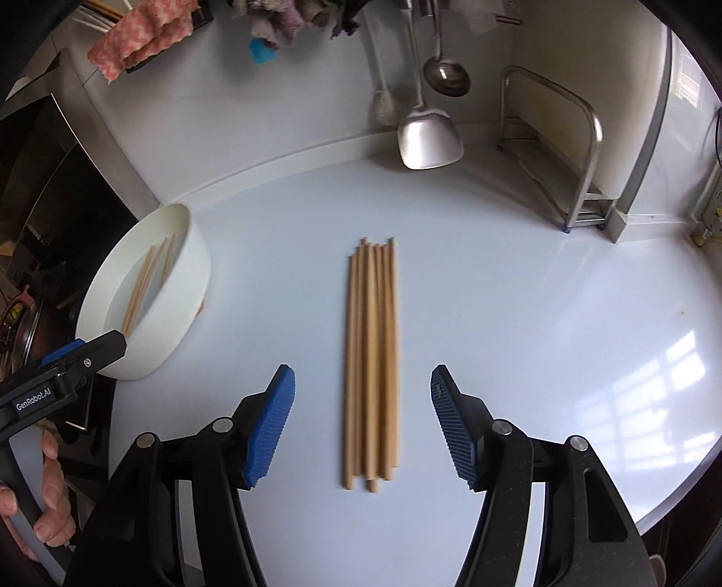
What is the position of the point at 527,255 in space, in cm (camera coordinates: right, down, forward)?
(18.2, -5.5, 26.6)

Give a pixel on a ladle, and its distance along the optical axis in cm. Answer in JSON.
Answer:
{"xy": [446, 74], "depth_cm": 25.8}

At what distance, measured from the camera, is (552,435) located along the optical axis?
0.570 ft

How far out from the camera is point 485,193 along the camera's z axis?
327 millimetres

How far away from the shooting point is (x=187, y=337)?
0.980ft

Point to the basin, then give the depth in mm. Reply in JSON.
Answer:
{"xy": [184, 294], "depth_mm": 271}

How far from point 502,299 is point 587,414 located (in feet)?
0.469

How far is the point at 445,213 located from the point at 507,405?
23.1 centimetres

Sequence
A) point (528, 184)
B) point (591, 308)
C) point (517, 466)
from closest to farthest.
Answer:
point (517, 466) < point (591, 308) < point (528, 184)

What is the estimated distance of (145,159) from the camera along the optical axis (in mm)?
344

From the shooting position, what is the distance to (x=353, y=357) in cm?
24.4

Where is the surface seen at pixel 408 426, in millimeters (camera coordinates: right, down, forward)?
(36, 98, 207)

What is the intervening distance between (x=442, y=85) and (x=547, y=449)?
392 mm

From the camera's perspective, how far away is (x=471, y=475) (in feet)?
0.211

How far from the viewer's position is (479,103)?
338 millimetres

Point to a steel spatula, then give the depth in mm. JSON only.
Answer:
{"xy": [429, 135], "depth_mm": 324}

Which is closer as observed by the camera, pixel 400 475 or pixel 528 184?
pixel 400 475

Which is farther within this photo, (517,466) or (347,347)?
(347,347)

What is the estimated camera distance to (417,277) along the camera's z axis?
10.98 inches

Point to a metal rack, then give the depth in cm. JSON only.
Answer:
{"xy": [568, 148], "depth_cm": 23.8}

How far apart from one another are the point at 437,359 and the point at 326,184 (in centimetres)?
31.2
